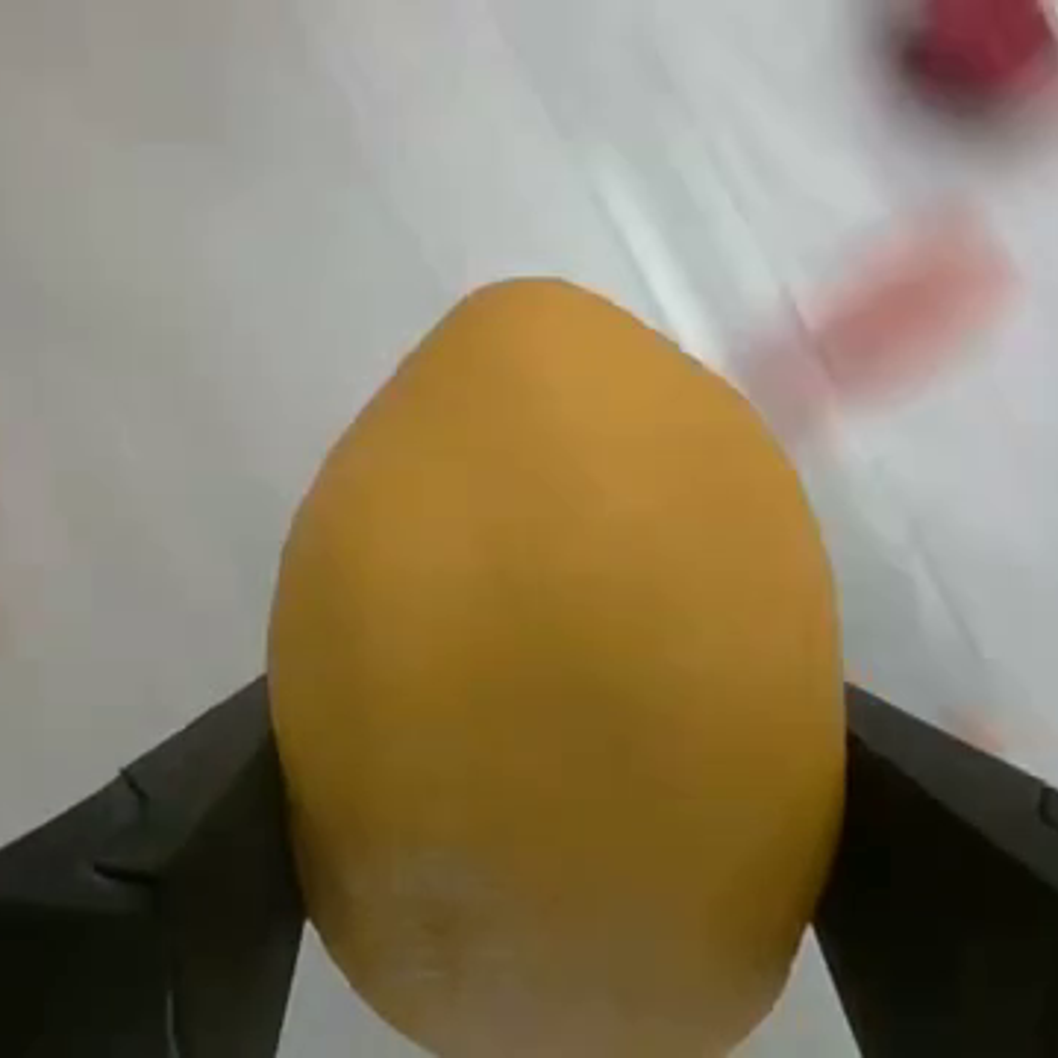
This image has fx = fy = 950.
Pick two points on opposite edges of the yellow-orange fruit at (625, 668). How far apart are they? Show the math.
Real size ~ 4.8 cm
Edges: (268, 668), (841, 668)
Size in the image = 841 - 268 = 573 px
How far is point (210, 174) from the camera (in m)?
0.22
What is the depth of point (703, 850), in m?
0.07
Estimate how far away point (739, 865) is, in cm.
7.4
